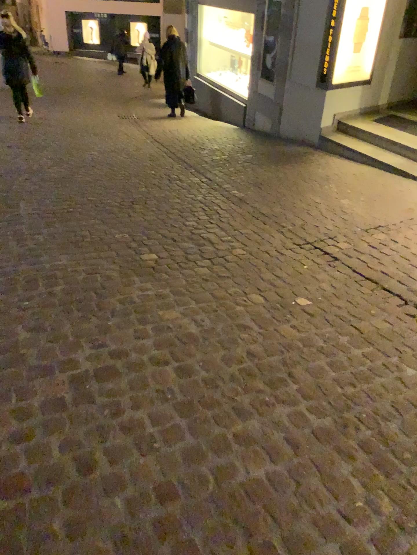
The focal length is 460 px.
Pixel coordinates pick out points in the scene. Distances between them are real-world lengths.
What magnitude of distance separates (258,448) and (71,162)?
3.99 m

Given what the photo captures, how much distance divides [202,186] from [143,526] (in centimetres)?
349

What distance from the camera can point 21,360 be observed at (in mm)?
1942

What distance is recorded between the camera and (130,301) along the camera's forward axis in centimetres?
245

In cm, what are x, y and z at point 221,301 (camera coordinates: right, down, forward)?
(8, 16, 252)

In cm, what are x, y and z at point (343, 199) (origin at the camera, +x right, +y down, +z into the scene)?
(124, -66, 421)

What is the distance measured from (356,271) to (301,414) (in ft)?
4.82

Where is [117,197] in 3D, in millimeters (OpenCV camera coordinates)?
(-792, -652, 4035)

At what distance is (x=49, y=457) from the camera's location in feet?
4.94

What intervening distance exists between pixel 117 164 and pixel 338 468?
13.2 feet

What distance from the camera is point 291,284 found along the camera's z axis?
2.75m

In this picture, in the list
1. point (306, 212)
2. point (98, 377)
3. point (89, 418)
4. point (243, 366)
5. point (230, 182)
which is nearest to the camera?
point (89, 418)

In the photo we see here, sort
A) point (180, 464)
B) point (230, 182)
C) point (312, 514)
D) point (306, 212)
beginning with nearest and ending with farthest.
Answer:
point (312, 514) < point (180, 464) < point (306, 212) < point (230, 182)

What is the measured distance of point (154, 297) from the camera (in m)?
2.51

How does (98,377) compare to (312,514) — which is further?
(98,377)

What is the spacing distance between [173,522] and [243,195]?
329 centimetres

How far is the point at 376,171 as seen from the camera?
16.1ft

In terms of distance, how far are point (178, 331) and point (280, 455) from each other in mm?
824

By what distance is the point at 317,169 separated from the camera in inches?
194

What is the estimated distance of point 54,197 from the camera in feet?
12.9

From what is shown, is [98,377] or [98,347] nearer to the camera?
[98,377]

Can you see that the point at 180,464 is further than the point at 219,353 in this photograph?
No

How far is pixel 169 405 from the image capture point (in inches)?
69.4
